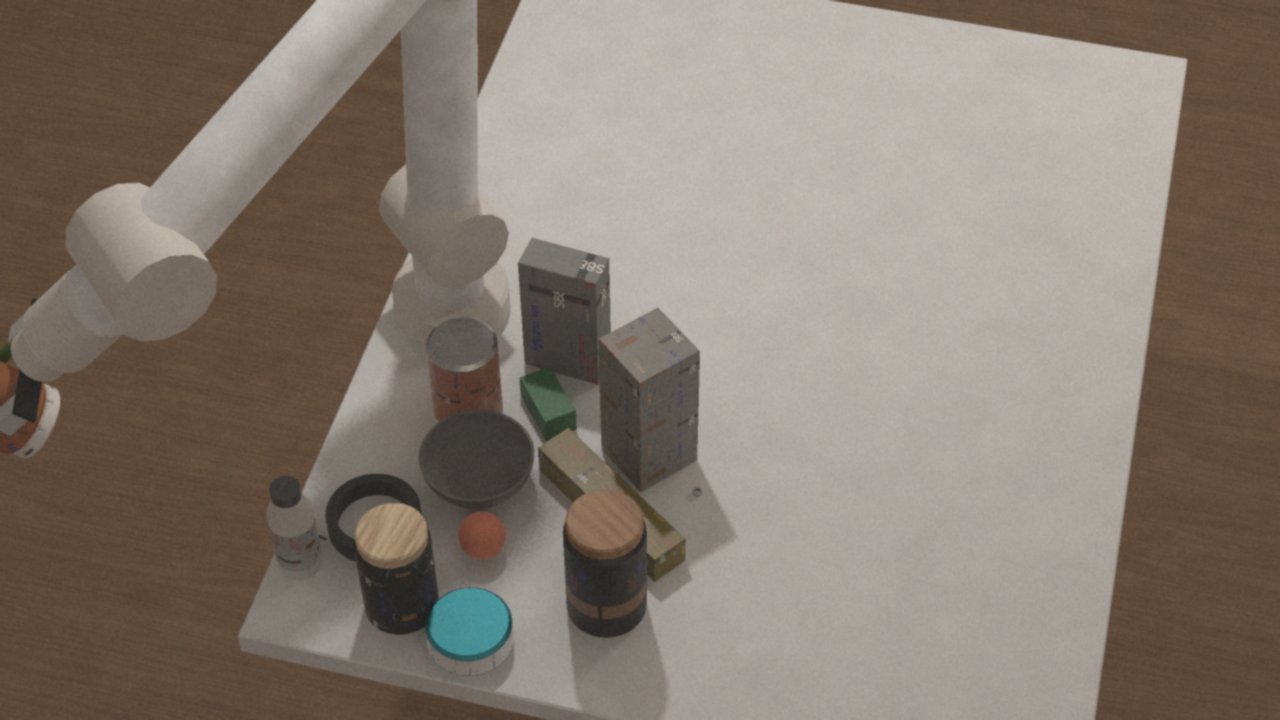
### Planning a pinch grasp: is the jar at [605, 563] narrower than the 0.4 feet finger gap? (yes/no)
yes

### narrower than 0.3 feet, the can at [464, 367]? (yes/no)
yes

